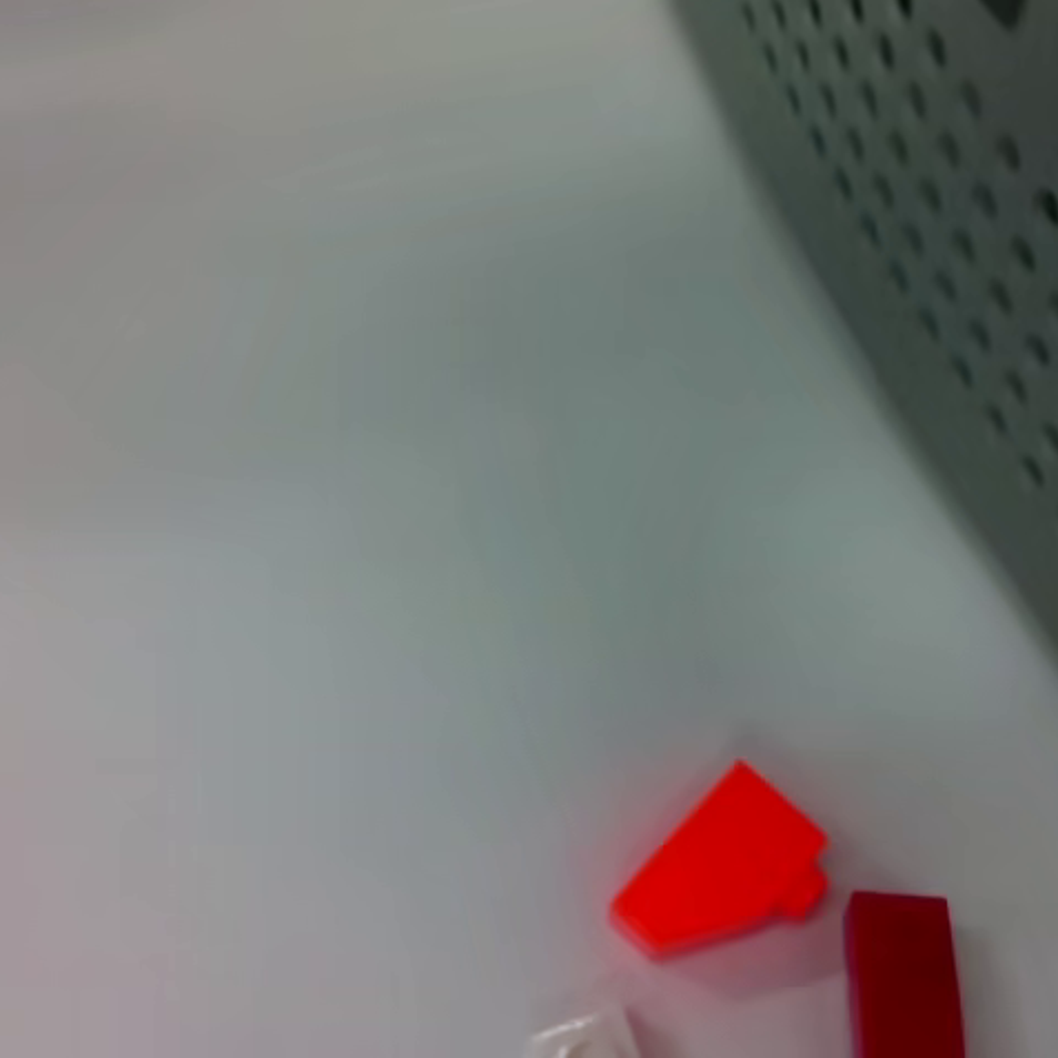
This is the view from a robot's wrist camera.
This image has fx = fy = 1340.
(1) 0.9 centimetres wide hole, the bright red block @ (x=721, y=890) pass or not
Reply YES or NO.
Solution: NO.
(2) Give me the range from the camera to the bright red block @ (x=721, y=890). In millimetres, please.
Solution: About 219 millimetres.
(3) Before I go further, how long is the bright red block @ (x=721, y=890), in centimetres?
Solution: About 3.3 centimetres.
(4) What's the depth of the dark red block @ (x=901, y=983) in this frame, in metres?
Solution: About 0.211 metres.
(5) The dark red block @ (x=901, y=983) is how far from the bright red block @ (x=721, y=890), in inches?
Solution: About 1.2 inches.
